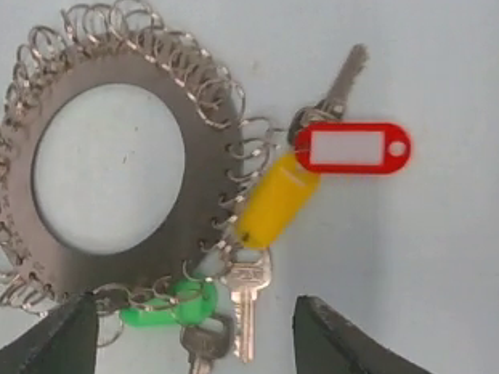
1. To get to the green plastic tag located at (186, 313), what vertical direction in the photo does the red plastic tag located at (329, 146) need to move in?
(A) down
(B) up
A
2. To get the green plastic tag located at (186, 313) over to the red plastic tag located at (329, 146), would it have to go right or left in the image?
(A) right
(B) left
A
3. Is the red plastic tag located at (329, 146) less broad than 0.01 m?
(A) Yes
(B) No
B
